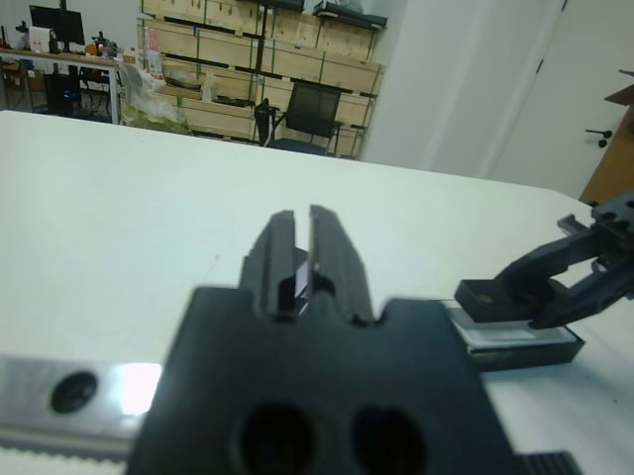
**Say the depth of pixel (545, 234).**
approximately 0.476 meters

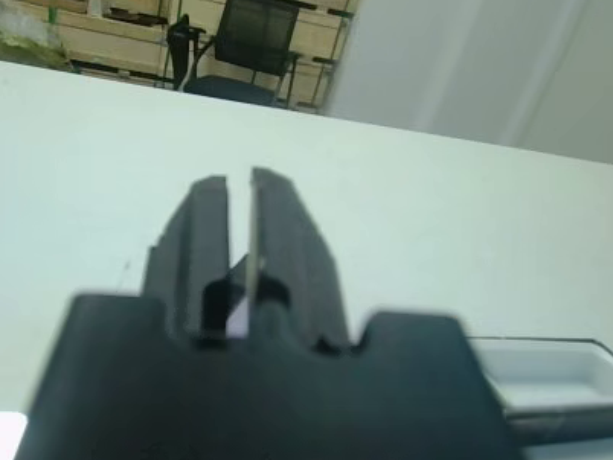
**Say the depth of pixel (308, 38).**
approximately 3.149 meters

